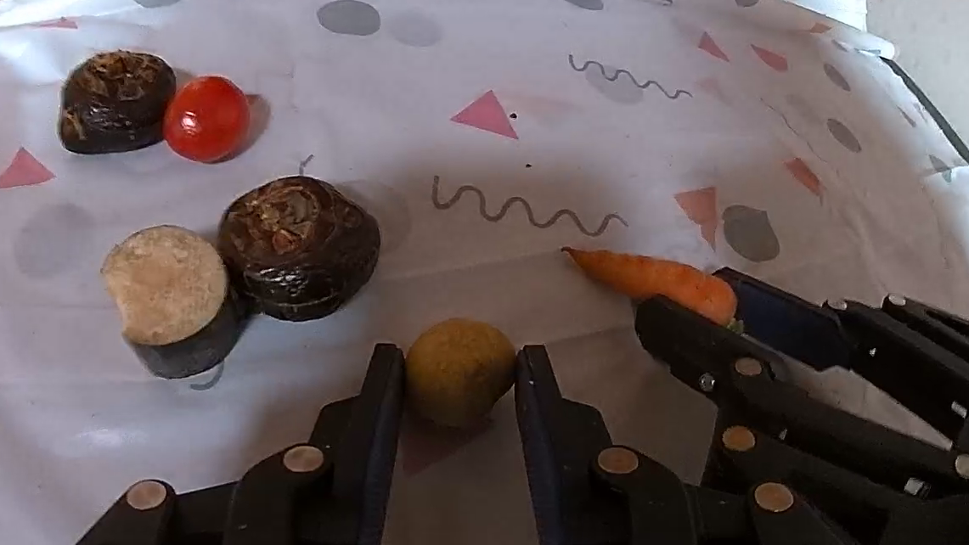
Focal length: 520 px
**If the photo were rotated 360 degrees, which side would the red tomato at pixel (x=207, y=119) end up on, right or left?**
Left

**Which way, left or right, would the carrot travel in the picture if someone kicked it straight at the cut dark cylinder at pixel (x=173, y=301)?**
Left

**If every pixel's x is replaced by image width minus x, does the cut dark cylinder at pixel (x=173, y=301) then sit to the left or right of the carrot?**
Right

